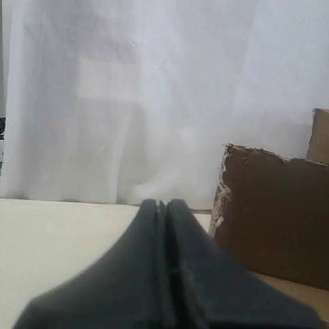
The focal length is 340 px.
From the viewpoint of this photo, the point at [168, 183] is 721 millimeters away.
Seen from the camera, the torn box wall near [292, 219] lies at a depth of 474 millimeters.
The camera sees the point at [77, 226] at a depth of 629 millimeters.
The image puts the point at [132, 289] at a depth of 62 millimeters.
